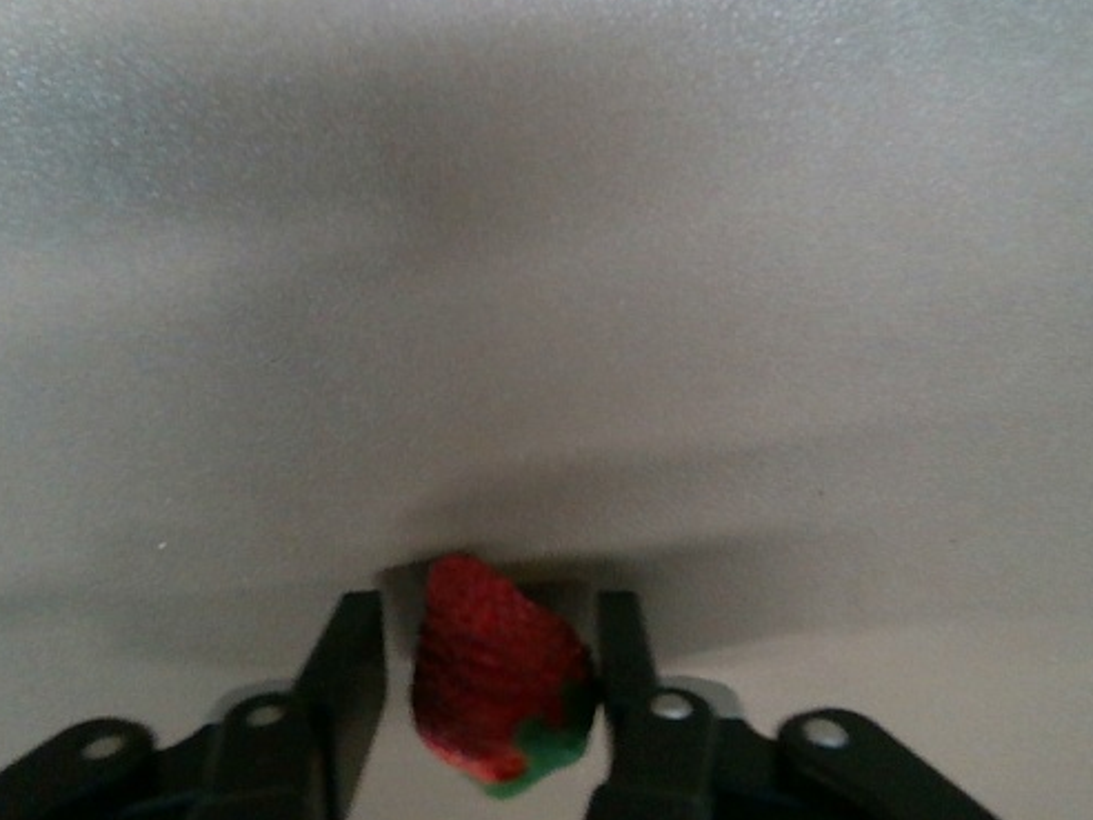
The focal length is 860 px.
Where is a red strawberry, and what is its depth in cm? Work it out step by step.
Position in the image: (485, 690)
Edges: (418, 627), (584, 746)
Size in the image = √((584 - 418)² + (746 - 627)²) = 204 px
Actual size ≈ 3.3 cm
Distance = focal length × actual size / size in the image = 860 × 3.3 / 204 = 13.9 cm
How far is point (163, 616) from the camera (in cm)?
16.0
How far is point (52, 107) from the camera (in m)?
0.129
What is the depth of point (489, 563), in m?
0.156
